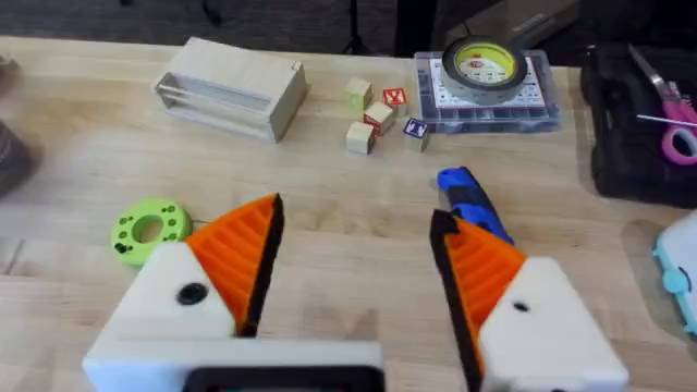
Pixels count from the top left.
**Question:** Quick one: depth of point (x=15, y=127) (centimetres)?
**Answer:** It's 58.7 centimeters away.

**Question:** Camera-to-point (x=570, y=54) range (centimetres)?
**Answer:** It's roughly 188.8 centimeters from the lens.

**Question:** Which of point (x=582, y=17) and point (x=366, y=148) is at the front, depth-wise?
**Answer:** Should be point (x=366, y=148).

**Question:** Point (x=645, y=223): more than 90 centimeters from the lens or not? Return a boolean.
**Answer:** False

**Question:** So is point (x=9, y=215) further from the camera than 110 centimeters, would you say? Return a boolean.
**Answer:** False

